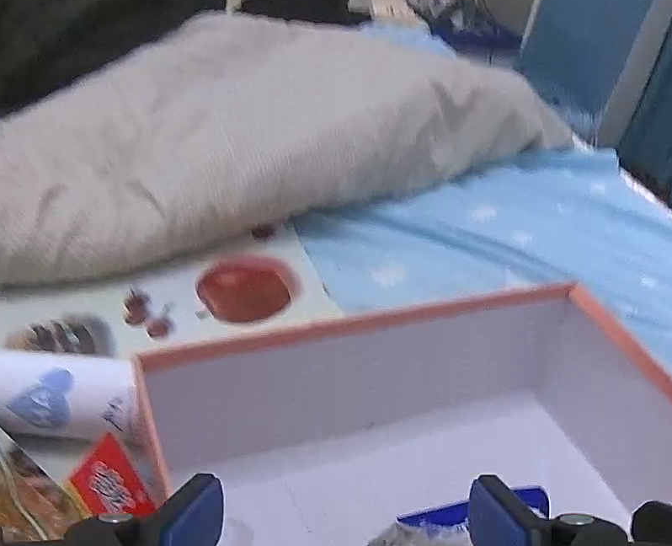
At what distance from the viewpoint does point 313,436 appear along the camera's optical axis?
0.45 m

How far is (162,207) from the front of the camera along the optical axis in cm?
55.7

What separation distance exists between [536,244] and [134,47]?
55.1 centimetres

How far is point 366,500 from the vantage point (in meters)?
0.42

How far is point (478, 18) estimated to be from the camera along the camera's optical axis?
1.89 metres

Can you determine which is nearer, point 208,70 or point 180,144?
point 180,144

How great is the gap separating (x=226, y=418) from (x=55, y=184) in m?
0.30

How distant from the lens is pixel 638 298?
0.67m

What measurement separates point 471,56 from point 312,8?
647 millimetres

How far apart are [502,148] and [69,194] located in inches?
22.09

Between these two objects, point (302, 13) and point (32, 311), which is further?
point (302, 13)

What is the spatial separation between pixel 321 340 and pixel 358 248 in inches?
10.57

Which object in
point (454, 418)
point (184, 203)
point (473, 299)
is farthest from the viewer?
point (184, 203)

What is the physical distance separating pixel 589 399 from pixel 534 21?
1.65m

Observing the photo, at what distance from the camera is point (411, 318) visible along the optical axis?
0.41 m

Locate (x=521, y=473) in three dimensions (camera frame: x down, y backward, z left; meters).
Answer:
(0.152, -0.453, -0.143)

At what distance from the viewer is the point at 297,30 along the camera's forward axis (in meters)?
0.87

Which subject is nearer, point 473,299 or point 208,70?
point 473,299

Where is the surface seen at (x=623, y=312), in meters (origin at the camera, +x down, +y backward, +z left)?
(0.037, -0.639, -0.314)

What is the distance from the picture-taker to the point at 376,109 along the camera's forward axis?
0.68m

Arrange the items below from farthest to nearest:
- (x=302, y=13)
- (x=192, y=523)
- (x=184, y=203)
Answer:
(x=302, y=13), (x=184, y=203), (x=192, y=523)

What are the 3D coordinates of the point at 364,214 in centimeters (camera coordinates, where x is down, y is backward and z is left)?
(-6.5, -69.9, -3.1)

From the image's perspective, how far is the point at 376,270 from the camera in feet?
2.05
